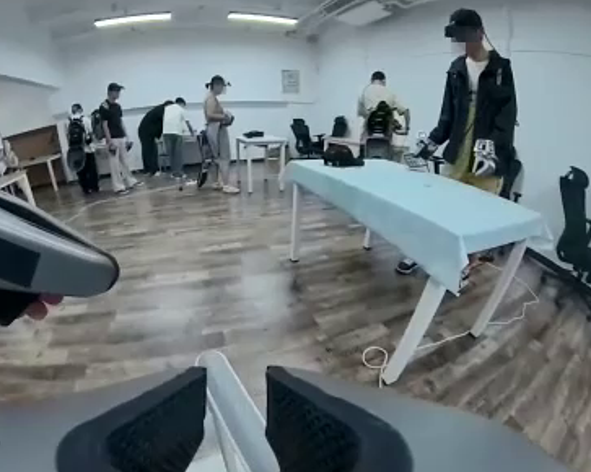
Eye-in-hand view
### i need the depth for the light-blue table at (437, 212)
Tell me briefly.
The camera is 0.84 m from the light-blue table at (437, 212).

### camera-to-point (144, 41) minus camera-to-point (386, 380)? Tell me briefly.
2.51 m more distance.

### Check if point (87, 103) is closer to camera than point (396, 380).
no

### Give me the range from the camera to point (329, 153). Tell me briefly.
1.46 m or so.

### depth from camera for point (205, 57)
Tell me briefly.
It's about 4.21 m away.

